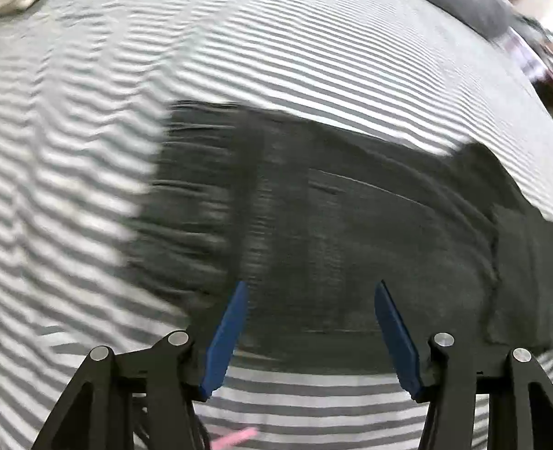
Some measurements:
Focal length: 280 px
Q1. How much farther away does the surface at (509, 154) sit than the pants at pixel (354, 229)? Give it in centimetres. Reply in plain English.
A1. Looks like 14 cm.

Q2. Roughly how far is the pants at pixel (354, 229) from the surface at (174, 117) in the actual scene? Give it in centimetres. Reply in plain English.
A2. That's roughly 17 cm.

Q3. Quick one: the surface at (347, 221) nearer the lens than the surface at (504, 231)?
A3. yes

Q4. From the camera, how far is the surface at (418, 232)? Give it in centimetres. Reply in plain English.
A4. It's roughly 21 cm from the lens.

Q5. I'd like the distance from the camera to the surface at (174, 117). Give it in centimetres. Reply in plain English.
A5. 21 cm or so.

Q6. What's the camera depth reading for the surface at (406, 200)? Give it in centimetres. Reply in plain English.
A6. About 22 cm.

Q7. How much distance separates the camera from the surface at (340, 179)? Give it in centimetres. Reply in plain English.
A7. 21 cm, roughly.

